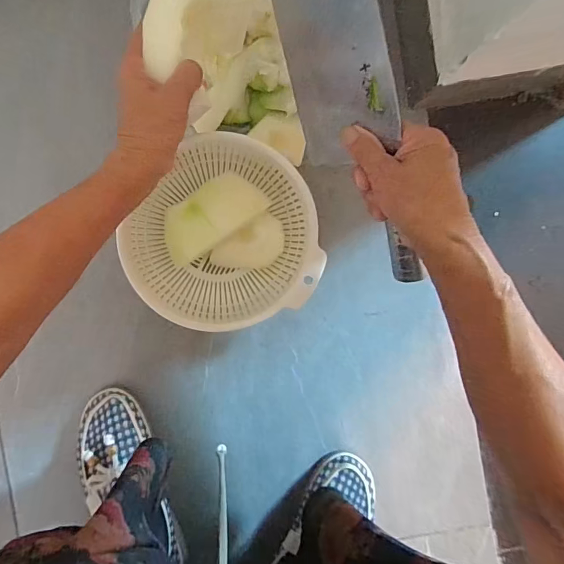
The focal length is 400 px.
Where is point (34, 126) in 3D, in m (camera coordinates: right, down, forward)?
(-0.327, -0.204, 0.476)

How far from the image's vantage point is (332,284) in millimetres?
526

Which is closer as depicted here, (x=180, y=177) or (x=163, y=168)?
(x=163, y=168)

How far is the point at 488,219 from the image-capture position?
0.58 metres

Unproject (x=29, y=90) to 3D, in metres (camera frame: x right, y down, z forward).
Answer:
(-0.328, -0.249, 0.464)

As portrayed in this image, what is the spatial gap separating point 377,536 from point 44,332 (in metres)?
0.41

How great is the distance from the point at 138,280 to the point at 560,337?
0.56 metres

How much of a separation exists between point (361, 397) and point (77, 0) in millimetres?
625

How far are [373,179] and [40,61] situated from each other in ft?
1.47

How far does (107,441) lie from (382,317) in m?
0.37

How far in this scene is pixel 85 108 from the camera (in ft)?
1.62

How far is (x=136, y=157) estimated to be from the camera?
0.31 m

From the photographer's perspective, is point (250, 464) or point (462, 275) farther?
point (250, 464)

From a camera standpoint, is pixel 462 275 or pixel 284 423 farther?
pixel 284 423

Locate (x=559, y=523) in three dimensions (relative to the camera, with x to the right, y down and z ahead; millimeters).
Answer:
(179, 158, 313)

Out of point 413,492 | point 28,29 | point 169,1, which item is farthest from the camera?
point 413,492

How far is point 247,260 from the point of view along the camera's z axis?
1.586 ft

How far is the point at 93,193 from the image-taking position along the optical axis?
29.3 centimetres

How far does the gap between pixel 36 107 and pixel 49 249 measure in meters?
0.33

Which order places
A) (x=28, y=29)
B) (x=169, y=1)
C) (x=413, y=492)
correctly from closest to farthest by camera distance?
(x=169, y=1) → (x=28, y=29) → (x=413, y=492)

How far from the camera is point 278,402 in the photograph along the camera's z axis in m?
0.54

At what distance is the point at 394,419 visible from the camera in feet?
1.87

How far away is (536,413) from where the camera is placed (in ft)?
1.02
